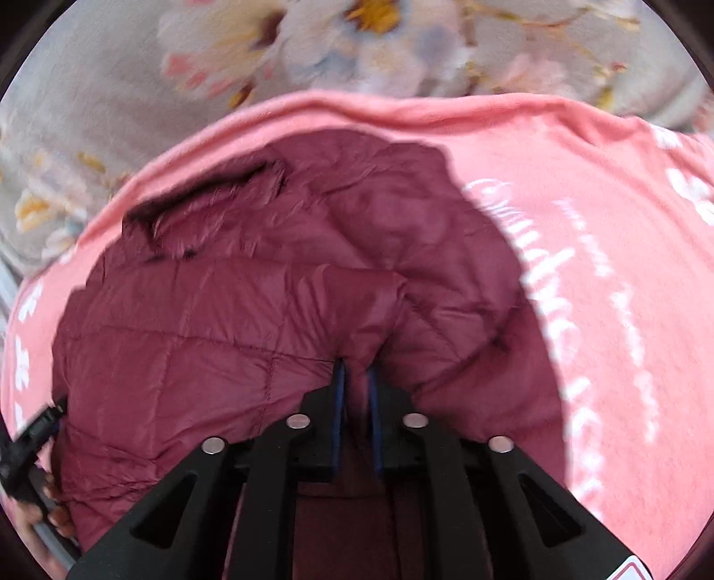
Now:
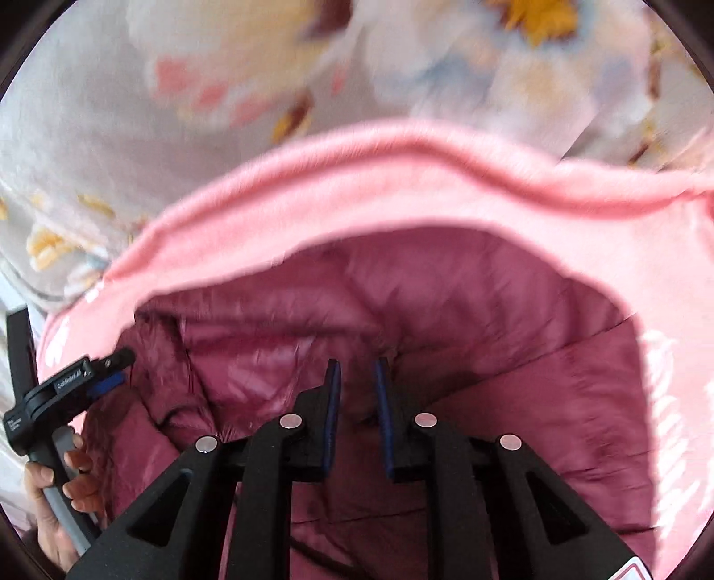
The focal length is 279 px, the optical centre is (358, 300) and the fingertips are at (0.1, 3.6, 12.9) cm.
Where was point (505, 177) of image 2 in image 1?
[365, 113]
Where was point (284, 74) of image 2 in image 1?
[241, 66]
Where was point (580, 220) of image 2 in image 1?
[426, 135]
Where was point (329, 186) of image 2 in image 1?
[261, 133]
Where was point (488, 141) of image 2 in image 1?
[354, 95]
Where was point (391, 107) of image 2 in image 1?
[299, 84]
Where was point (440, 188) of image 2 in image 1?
[325, 124]
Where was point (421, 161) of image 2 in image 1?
[315, 112]
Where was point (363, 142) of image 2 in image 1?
[282, 104]
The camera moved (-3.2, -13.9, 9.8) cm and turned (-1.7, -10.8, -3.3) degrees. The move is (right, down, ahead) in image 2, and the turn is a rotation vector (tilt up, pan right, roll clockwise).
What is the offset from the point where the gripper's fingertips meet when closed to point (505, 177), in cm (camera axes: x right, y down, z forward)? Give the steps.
Match in image 1: (365, 113)
Lens distortion: too large to triangulate
Depth ≈ 16.2 cm
Right of the camera ≈ 10.4 cm
Down from the camera ≈ -8.7 cm
Offset = (right, down, depth) − fingertips = (10.4, -8.7, 16.2) − (0.1, 3.6, 12.9) = (10.3, -12.3, 3.3) cm
Between the fingers? no
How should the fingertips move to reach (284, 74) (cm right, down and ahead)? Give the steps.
Match in image 1: (241, 66)
Lens distortion: too large to triangulate
Depth ≈ 13.5 cm
Right of the camera ≈ -5.0 cm
Down from the camera ≈ -15.2 cm
Offset = (right, down, depth) − fingertips = (-5.0, -15.2, 13.5) − (0.1, 3.6, 12.9) = (-5.1, -18.8, 0.6) cm
Between the fingers? no
